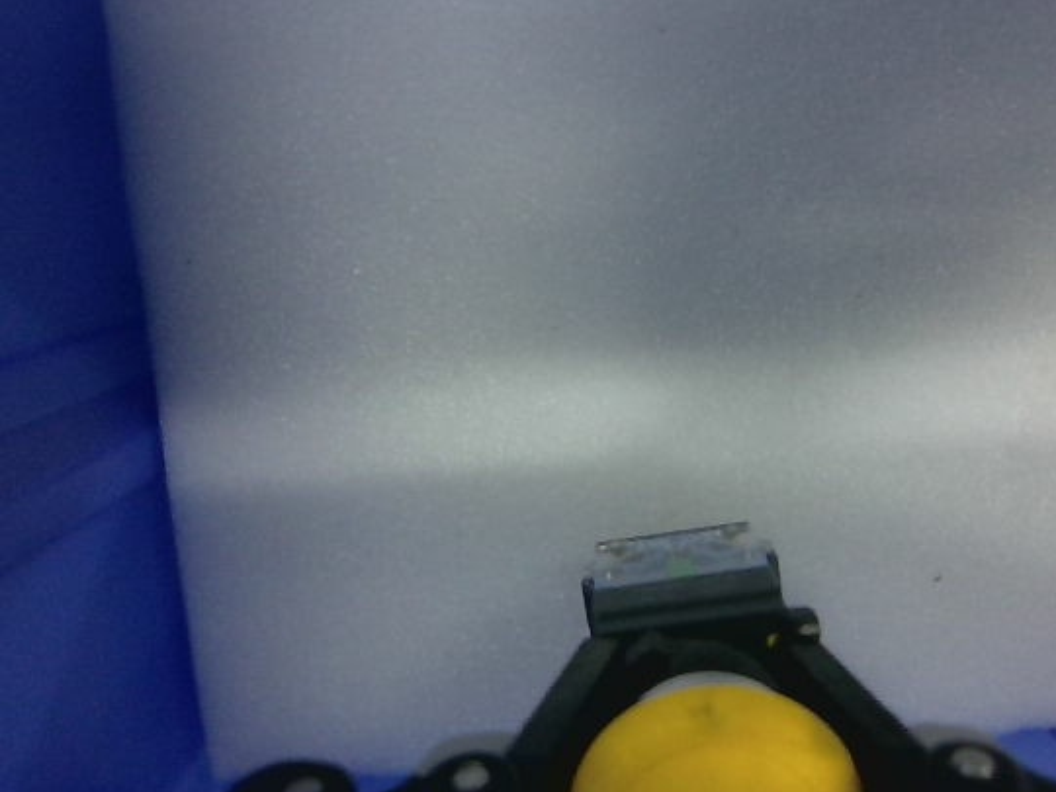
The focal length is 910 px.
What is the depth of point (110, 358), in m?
0.17
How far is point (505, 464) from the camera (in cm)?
19.4
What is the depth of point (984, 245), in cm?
19.3
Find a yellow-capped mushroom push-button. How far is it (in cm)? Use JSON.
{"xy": [714, 773], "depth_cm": 11.3}
